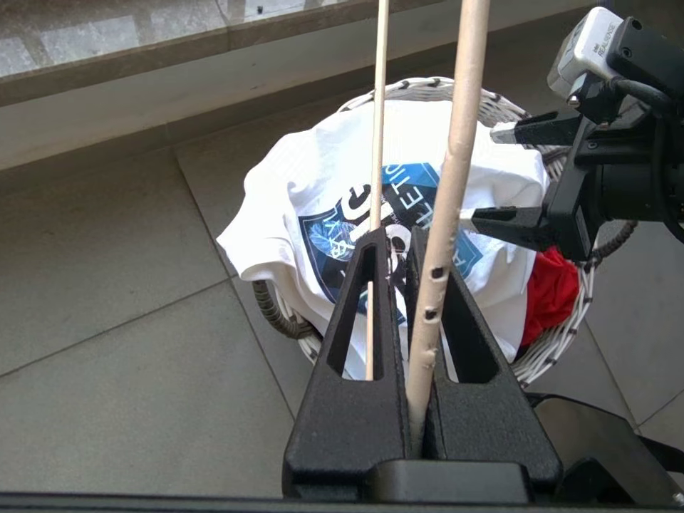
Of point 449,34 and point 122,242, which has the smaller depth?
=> point 122,242
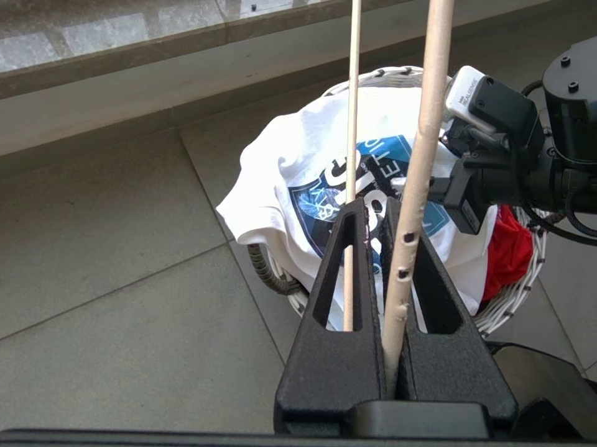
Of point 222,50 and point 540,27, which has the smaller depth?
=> point 222,50
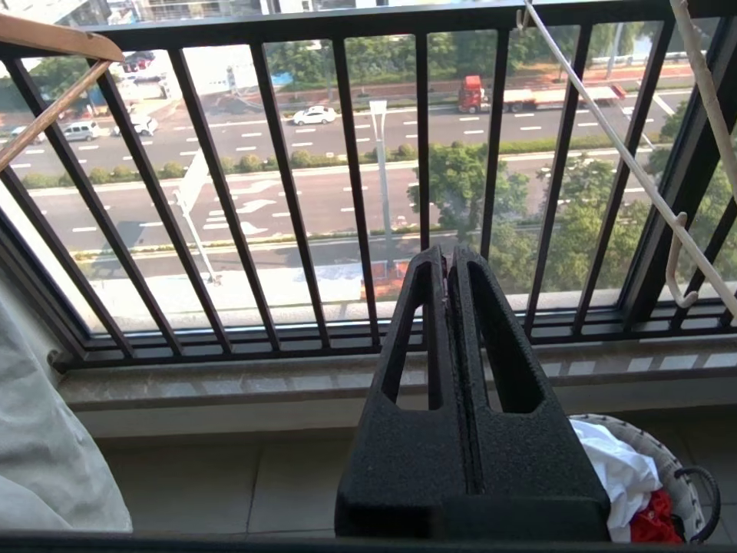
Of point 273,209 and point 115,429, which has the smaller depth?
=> point 273,209
